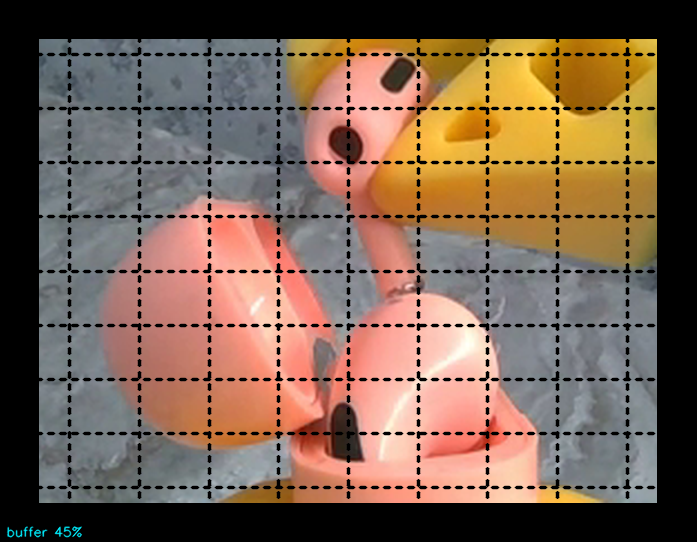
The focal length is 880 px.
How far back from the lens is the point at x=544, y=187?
Along the camera's viewing axis, the point at x=544, y=187 is 9.0 cm out.
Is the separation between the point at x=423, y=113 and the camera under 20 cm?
yes
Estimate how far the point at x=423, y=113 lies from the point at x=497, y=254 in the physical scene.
The segment joining the point at x=497, y=254 and the point at x=423, y=113 has a length of 58.9 cm.
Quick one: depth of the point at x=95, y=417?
The estimated depth of the point at x=95, y=417 from the camera is 46.5 cm.
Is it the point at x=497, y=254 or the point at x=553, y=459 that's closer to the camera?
Between the point at x=497, y=254 and the point at x=553, y=459, the one that comes first in depth is the point at x=553, y=459.
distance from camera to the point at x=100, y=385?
The point at x=100, y=385 sits 48.5 cm from the camera.
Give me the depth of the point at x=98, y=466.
From the viewpoint of this photo, the point at x=98, y=466 is 43.9 cm away.
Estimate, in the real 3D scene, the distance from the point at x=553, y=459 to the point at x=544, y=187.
Between the point at x=553, y=459 and the point at x=544, y=187, the distance is 43.1 cm.
